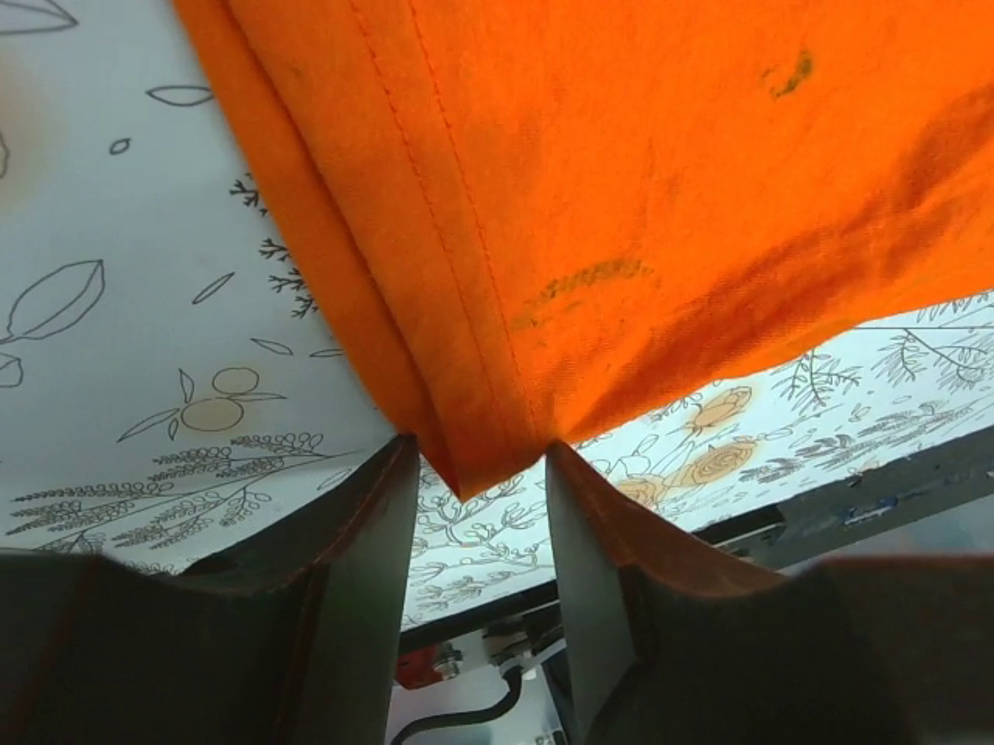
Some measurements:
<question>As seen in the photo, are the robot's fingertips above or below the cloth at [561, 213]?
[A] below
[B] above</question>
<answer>A</answer>
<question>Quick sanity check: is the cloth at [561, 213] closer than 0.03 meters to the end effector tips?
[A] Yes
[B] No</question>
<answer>B</answer>
